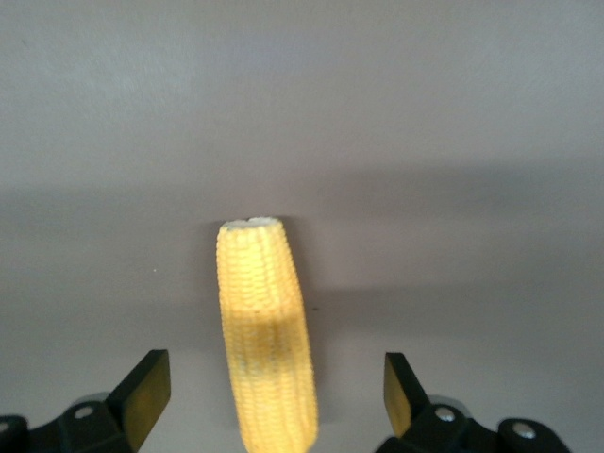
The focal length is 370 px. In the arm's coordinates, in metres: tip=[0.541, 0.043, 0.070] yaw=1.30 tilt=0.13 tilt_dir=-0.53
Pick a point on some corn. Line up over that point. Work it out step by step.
Corn: pixel (263, 330)
Spot straight below the gripper: (285, 322)
Error right in the picture ≈ -0.013 m
Error up in the picture ≈ -0.003 m
Picture right, in the arm's axes = (cos(yaw), sin(yaw)) = (cos(1.30), sin(1.30)) = (0.267, 0.964)
Picture up, in the arm's axes = (-sin(yaw), cos(yaw)) = (-0.964, 0.267)
Move = error right × picture right + error up × picture up = -0.013 × (0.267, 0.964) + (-0.003) × (-0.964, 0.267) = (-0.001, -0.013) m
Goal = tip + move = (0.541, 0.043) + (-0.001, -0.013) = (0.540, 0.030) m
Distance to move = √((-0.001)² + (-0.013)²) = 0.013 m
Lined up before the move (within 0.02 m)? 0.013 < 0.02, so yes
